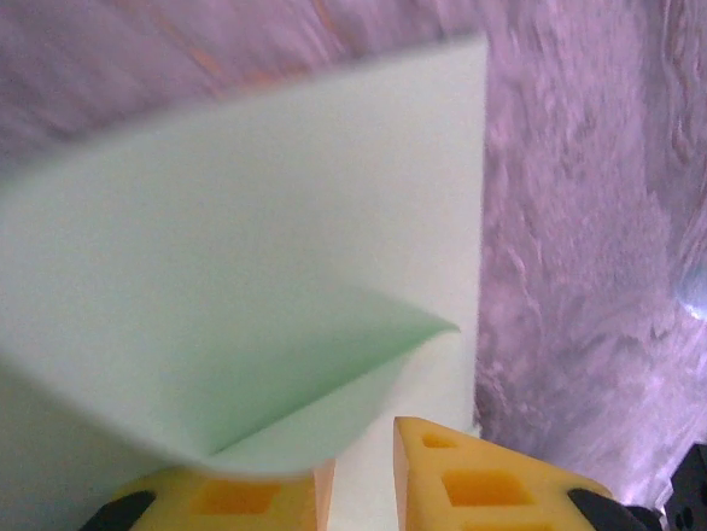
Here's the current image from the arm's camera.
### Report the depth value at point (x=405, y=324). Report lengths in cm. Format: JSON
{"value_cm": 9.6}

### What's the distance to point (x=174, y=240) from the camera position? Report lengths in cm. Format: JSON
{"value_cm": 5.9}

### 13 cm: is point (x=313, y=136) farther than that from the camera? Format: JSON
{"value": false}

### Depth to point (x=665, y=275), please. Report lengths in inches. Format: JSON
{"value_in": 8.1}

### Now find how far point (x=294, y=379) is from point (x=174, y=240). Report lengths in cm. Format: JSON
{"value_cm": 3.4}

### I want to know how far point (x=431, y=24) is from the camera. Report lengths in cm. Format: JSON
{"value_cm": 7.3}

